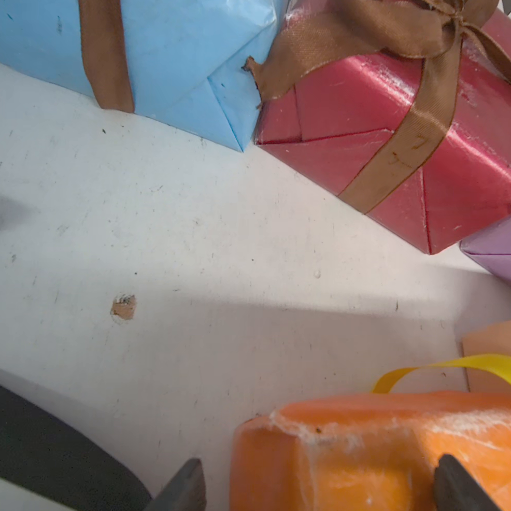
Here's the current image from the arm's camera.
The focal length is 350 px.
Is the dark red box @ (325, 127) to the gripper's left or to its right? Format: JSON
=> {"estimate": "right"}
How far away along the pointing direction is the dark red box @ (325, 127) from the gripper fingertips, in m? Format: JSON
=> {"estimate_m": 0.122}
